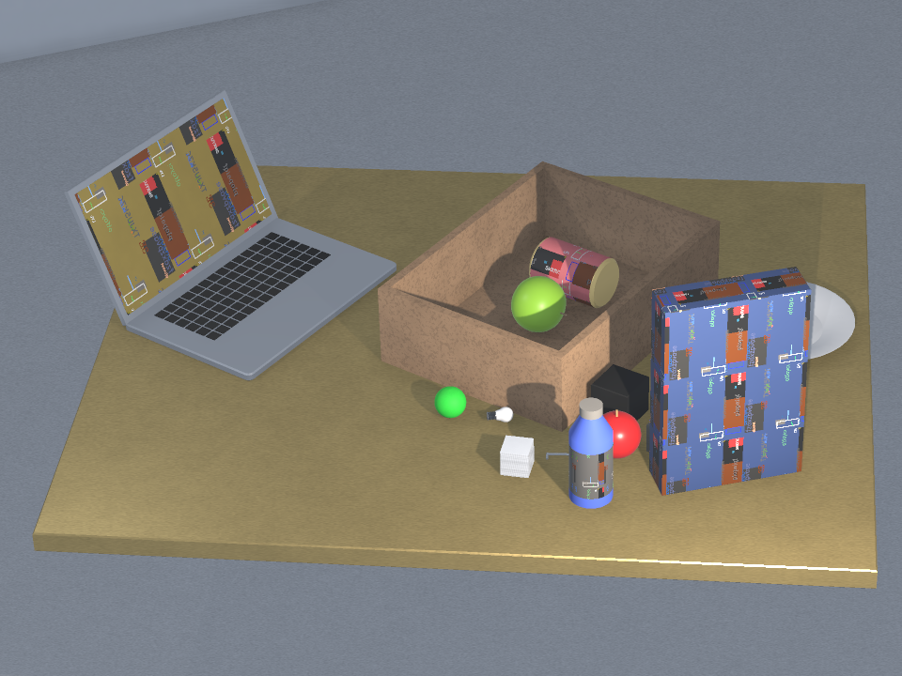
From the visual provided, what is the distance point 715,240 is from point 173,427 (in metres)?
0.805

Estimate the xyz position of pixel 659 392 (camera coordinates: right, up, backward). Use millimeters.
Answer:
(263, -69, -3550)

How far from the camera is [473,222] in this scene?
3953 mm

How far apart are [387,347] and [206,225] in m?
0.383

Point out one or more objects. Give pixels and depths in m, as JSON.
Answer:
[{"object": "laptop", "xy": [212, 248], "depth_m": 4.084}, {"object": "box", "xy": [728, 379], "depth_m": 3.541}]

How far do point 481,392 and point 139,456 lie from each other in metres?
0.467

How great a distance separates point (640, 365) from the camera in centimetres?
386.1

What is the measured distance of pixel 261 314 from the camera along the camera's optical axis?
3968 mm

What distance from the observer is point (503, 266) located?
13.323 ft

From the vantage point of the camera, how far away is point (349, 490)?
364.8 centimetres

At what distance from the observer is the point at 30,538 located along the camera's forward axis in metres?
4.617

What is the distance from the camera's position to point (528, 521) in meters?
3.585

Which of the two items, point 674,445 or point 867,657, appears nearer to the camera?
point 674,445

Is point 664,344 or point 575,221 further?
point 575,221

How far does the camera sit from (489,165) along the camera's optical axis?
555.1 centimetres

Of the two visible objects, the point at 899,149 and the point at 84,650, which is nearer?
the point at 84,650

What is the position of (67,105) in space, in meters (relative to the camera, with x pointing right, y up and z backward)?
(-0.791, 0.479, -5.795)

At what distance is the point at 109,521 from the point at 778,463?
866 millimetres
